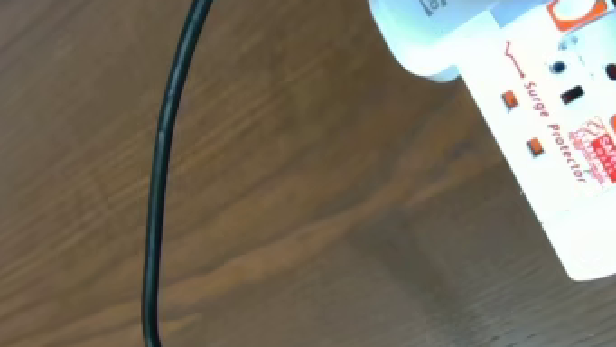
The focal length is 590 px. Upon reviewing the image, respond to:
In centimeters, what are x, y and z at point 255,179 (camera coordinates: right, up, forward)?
(-2.7, -0.4, 32.5)

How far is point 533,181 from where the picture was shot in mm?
230

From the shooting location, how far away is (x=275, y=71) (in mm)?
317

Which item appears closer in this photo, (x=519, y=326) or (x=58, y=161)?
(x=519, y=326)

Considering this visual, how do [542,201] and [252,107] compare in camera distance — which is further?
[252,107]

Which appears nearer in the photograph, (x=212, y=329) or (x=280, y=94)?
(x=280, y=94)

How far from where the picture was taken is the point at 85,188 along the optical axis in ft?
1.26

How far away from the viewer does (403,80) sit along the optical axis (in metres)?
0.28

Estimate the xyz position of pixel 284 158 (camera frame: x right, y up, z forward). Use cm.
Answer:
(-1.1, 0.8, 31.6)

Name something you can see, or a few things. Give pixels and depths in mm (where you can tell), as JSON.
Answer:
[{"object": "strip", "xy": [588, 114], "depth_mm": 220}, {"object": "cable", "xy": [154, 270]}]

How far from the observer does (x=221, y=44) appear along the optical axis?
0.33 metres

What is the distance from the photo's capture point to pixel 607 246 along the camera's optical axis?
215 mm

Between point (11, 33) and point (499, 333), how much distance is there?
0.35 m

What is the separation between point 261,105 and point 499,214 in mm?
138

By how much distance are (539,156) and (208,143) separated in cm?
18.4

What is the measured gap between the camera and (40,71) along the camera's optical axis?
1.308ft

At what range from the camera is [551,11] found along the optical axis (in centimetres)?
22.7

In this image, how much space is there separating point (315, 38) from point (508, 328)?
0.563ft
